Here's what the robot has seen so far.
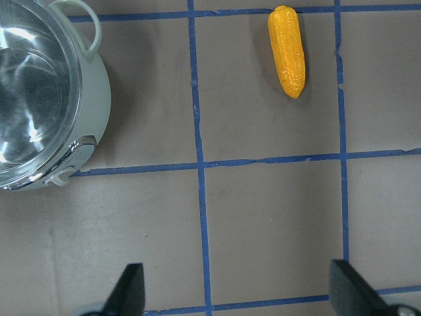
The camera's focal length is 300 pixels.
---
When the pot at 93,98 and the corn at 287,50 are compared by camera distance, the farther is the corn.
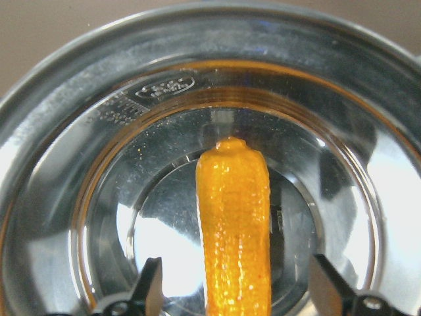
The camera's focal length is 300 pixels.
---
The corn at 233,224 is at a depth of 18.4cm.
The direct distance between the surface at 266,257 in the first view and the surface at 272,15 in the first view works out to 37.8cm.
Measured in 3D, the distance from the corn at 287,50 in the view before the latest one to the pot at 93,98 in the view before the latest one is 28.0cm.
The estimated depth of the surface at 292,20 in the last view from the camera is 11.7cm.
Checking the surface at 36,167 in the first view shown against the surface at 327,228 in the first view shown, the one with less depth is the surface at 36,167 in the first view shown.
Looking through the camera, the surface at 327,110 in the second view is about 15.0cm away.
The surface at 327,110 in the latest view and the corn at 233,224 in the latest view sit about 8.5cm from each other.
